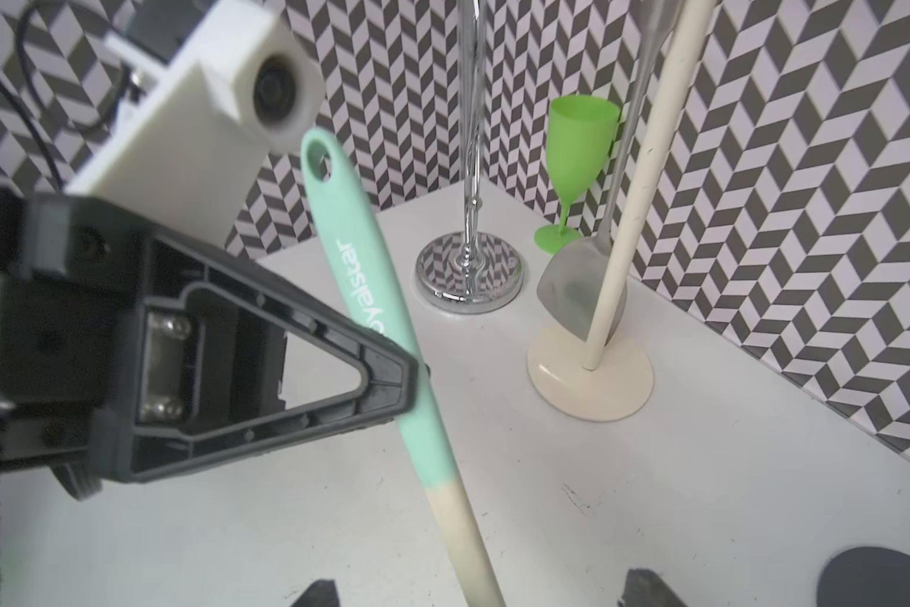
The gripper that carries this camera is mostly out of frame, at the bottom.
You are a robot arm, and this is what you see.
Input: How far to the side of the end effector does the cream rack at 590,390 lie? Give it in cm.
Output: right 15.2 cm
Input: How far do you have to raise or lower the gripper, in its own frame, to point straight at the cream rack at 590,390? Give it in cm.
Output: down 13.0 cm
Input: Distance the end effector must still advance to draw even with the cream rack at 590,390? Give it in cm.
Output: 31.1 cm
